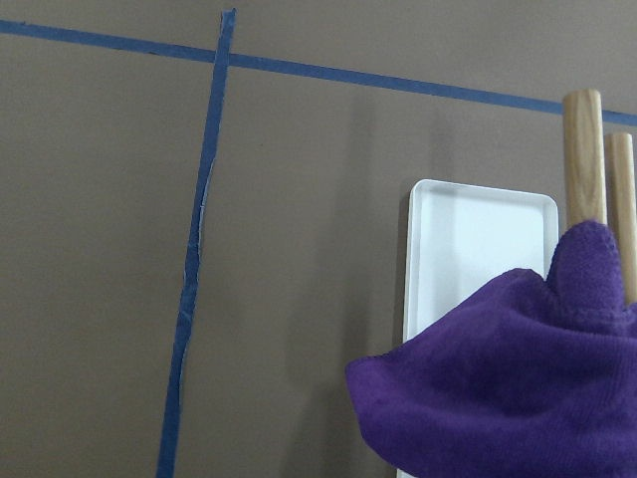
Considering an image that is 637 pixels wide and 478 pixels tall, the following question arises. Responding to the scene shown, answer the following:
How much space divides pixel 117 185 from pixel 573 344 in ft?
0.896

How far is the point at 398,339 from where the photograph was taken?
1.002 feet

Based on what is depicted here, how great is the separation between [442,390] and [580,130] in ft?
0.430

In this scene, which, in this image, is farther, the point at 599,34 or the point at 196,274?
the point at 599,34

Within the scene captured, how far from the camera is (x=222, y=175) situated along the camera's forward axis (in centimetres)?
31.4

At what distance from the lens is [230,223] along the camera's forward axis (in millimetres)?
308

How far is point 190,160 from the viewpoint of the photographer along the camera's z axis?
314 millimetres

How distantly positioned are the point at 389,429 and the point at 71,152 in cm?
26.0

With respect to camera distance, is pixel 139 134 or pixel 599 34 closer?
pixel 139 134

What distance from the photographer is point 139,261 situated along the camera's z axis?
0.972ft

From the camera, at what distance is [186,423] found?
0.280 metres

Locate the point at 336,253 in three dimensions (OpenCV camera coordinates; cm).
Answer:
(1.2, 0.8, 31.3)

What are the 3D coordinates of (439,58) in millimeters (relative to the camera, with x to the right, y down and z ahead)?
(93, -141, 357)

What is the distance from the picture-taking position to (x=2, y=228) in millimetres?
289

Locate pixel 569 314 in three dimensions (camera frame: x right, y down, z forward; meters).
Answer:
(0.099, 0.029, 0.183)

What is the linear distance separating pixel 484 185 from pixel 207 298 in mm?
211

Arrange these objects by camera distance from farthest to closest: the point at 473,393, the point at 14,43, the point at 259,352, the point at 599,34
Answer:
the point at 599,34
the point at 14,43
the point at 259,352
the point at 473,393

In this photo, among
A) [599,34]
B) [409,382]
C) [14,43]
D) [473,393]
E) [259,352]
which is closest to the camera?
[473,393]

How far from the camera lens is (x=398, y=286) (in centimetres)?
31.4

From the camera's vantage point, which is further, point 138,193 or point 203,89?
point 203,89

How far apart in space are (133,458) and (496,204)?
290 millimetres

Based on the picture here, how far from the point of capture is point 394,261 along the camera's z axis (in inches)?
12.50

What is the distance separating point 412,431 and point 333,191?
169 mm
